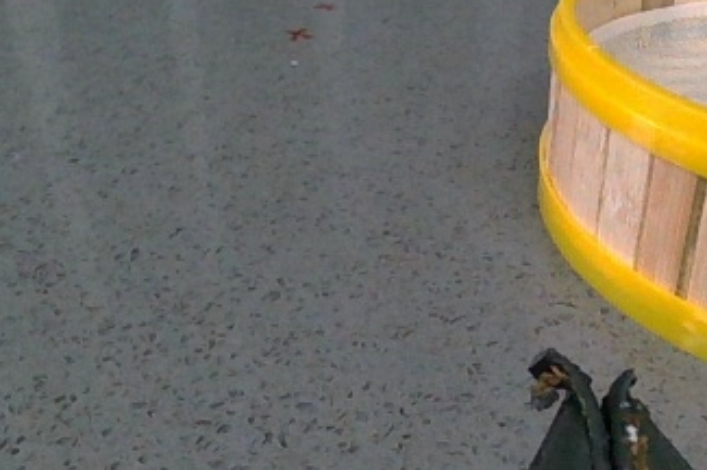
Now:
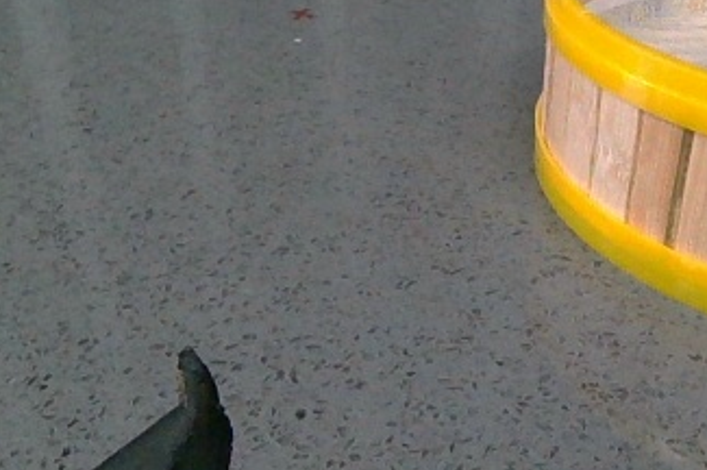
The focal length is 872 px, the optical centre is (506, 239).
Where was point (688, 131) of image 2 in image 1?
[702, 179]
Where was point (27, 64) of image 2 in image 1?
[13, 87]
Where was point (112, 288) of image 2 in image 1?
[92, 337]
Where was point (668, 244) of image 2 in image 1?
[680, 294]
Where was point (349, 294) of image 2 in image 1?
[342, 346]
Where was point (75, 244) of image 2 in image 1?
[55, 288]
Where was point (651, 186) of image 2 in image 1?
[662, 233]
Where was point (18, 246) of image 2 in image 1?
out of view
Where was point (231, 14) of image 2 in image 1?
[226, 33]
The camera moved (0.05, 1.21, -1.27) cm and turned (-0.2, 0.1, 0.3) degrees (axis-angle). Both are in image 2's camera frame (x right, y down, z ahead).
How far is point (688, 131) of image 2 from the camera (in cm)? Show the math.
In image 1: (702, 179)
Lens distortion: small
Without the rotation = (702, 179) rotated by (0.2, -0.1, -0.3) degrees = (700, 175)
Parallax in y = 175 - 131 = 44 px
Pixels from centre = 175 - 239 = -64 px
Depth = (focal length × move down - pixels from centre × move ahead) / parallax = (872 × 1.21 - (-64) × (-1.27)) / 44 = (1055.12 - 81.28) / 44 = 973.84 / 44 = 22.1 cm
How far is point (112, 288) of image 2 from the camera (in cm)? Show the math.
In image 1: (92, 337)
Lens distortion: small
Without the rotation = (92, 337) rotated by (0.2, -0.1, -0.3) degrees = (91, 336)
Parallax in y = 336 - 288 = 48 px
Pixels from centre = 336 - 239 = 97 px
Depth = (focal length × move down - pixels from centre × move ahead) / parallax = (872 × 1.21 - 97 × (-1.27)) / 48 = (1055.12 - (-123.19)) / 48 = 1178.31 / 48 = 24.5 cm
